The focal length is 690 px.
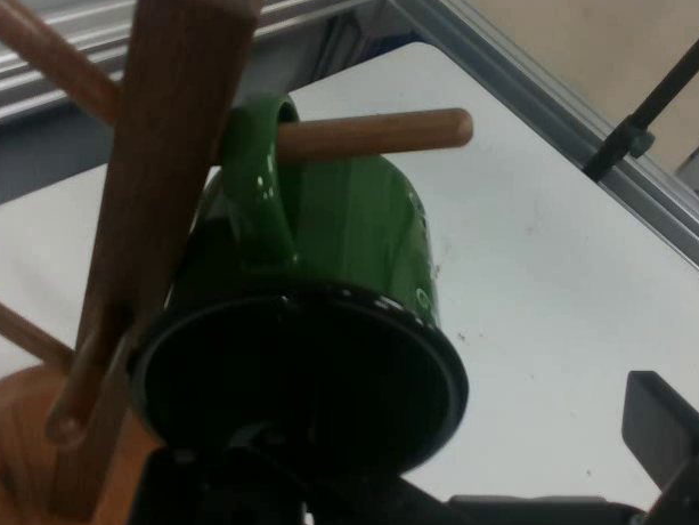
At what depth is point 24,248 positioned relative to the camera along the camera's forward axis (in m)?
0.435

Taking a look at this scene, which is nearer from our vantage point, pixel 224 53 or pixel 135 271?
pixel 224 53

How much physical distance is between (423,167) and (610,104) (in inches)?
17.22

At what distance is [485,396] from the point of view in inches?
19.85

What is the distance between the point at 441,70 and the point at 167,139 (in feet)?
2.157

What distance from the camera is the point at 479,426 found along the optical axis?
0.486m

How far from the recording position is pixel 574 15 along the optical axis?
3.068ft

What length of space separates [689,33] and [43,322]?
821 millimetres

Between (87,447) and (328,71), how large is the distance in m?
0.963

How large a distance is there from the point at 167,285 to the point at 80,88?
60 mm

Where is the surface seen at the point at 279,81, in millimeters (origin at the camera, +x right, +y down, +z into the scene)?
(-110, -286, 1093)

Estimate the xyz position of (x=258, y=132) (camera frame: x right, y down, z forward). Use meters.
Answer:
(-0.020, -0.028, 0.149)

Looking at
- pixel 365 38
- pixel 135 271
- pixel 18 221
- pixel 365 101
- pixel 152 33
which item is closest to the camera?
pixel 152 33

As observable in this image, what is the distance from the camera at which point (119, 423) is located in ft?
0.848

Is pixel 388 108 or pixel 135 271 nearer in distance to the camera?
pixel 135 271

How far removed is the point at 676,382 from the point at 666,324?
0.213ft

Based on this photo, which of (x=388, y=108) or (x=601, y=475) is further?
(x=388, y=108)

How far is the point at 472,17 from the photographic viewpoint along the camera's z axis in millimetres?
959

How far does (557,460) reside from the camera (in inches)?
19.42

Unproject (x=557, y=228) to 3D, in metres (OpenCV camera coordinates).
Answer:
(0.200, -0.032, 0.666)

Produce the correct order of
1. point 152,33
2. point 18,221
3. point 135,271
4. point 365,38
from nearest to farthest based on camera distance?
point 152,33 < point 135,271 < point 18,221 < point 365,38

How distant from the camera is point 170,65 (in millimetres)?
135

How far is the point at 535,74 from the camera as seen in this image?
36.48 inches
